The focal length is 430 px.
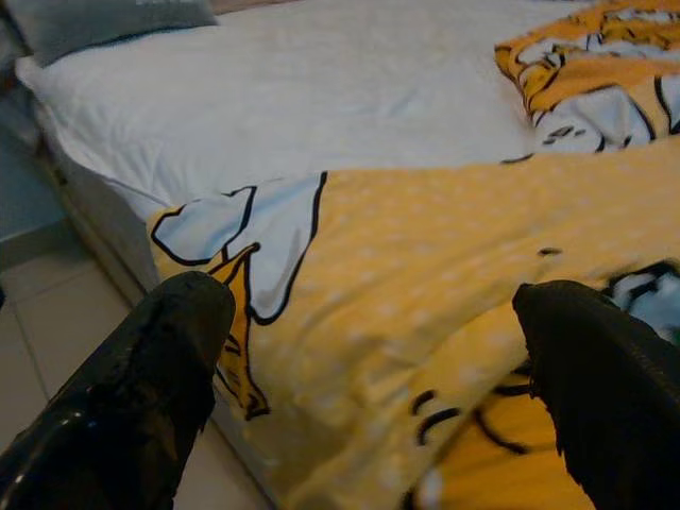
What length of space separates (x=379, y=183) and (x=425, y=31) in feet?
2.21

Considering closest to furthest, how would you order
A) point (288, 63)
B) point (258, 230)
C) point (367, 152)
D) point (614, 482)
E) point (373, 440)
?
point (614, 482)
point (373, 440)
point (258, 230)
point (367, 152)
point (288, 63)

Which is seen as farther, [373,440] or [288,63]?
[288,63]

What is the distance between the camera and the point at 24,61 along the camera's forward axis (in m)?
0.91

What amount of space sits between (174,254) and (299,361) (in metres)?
0.19

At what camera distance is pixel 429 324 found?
0.824ft

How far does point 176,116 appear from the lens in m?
0.62

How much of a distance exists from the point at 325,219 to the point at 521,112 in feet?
1.14

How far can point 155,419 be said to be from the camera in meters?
0.07

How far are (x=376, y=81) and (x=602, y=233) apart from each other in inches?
19.04

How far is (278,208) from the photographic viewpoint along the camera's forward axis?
386 millimetres

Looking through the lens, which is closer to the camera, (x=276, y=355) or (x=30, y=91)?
(x=276, y=355)

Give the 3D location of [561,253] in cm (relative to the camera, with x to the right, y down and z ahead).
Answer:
(14.0, 0.1, 27.5)

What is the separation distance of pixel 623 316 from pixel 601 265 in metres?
0.21

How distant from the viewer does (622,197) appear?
31.4 centimetres

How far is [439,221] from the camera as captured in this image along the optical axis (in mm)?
336

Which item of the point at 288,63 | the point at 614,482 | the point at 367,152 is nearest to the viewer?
the point at 614,482

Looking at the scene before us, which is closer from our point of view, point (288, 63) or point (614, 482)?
point (614, 482)

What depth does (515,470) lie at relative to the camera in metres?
0.21

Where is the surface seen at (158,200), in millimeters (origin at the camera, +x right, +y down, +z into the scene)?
(-208, -59, 493)

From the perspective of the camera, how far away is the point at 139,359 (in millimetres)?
65

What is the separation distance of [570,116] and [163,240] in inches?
17.29

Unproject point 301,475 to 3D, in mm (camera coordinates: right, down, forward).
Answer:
(-28, 157, 302)
